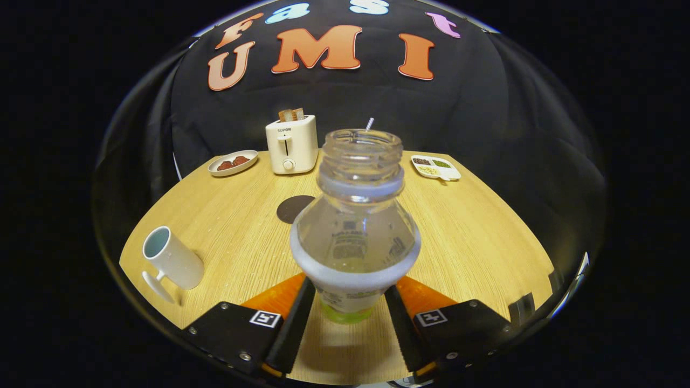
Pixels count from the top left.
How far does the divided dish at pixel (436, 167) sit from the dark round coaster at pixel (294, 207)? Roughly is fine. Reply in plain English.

17 inches

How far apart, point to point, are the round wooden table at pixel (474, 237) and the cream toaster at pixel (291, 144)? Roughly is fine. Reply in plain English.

My estimate is 18 inches.

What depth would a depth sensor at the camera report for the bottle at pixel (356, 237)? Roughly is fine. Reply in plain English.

The depth is 3 inches.

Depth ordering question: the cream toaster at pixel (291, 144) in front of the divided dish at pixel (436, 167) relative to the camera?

yes

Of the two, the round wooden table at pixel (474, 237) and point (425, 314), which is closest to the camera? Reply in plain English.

Looks like point (425, 314).

